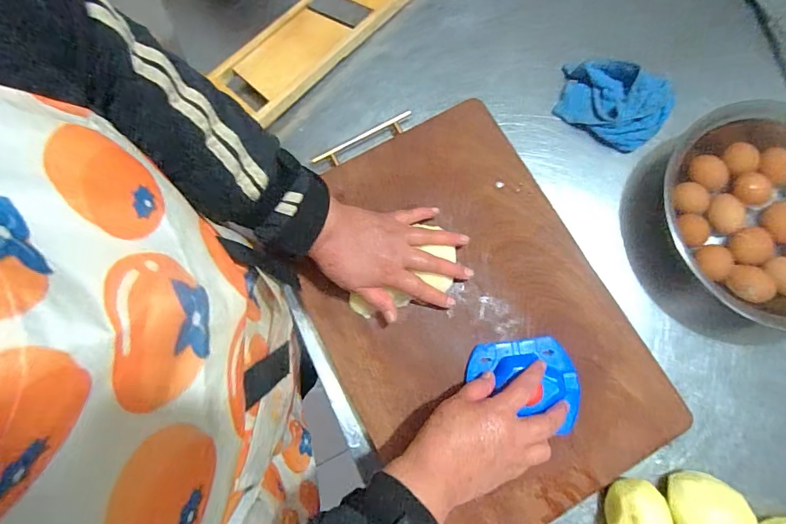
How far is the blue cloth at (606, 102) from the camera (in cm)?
60.7
